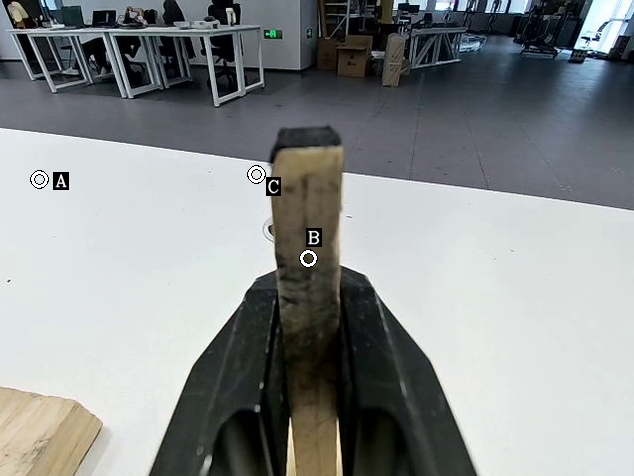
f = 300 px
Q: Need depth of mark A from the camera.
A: approx. 14.1 inches
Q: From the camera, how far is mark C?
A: approx. 14.7 inches
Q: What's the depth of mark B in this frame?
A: approx. 2.4 inches
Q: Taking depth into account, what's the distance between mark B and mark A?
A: approx. 17.9 inches
